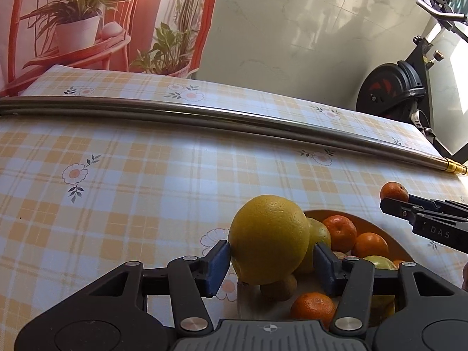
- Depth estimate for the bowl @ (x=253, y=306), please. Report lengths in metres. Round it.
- The depth is 0.18 metres.
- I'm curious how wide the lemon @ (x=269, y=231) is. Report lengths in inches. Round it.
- Somewhere near 2 inches.
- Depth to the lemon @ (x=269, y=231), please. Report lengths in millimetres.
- Estimated at 135 millimetres.
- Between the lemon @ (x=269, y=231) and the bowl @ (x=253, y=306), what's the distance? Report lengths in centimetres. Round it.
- The distance is about 8 centimetres.
